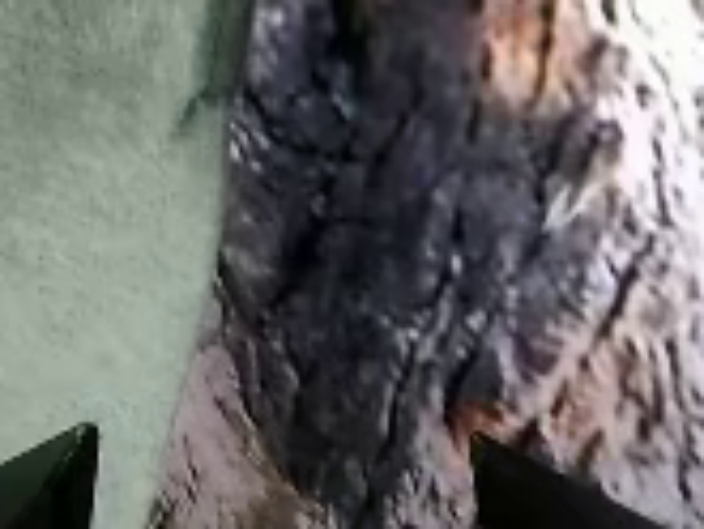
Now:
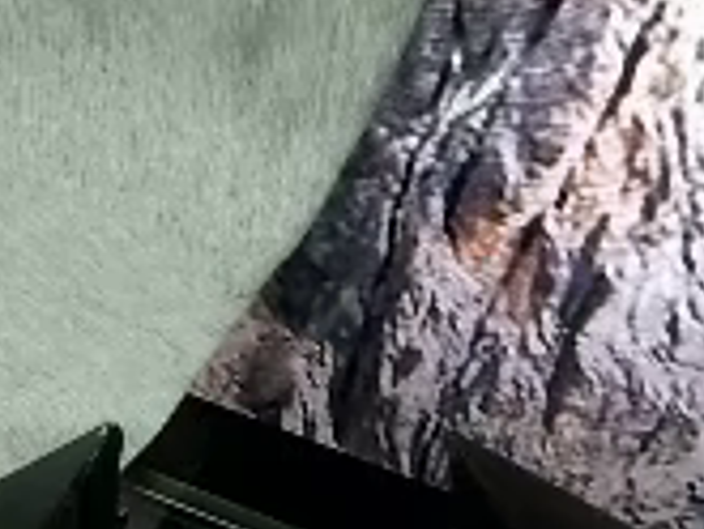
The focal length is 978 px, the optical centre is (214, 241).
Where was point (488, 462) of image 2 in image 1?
on the gripper
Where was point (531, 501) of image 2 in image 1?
on the gripper
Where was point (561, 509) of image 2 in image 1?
on the gripper
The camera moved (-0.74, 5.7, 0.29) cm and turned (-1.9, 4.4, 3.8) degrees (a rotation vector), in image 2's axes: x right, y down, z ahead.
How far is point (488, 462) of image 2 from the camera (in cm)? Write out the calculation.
Same point in image 1: it moves with the camera, so can't triangulate
Estimated depth ≈ 17.2 cm
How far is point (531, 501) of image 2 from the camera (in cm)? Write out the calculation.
Same point in image 1: it moves with the camera, so can't triangulate
Estimated depth ≈ 15.2 cm
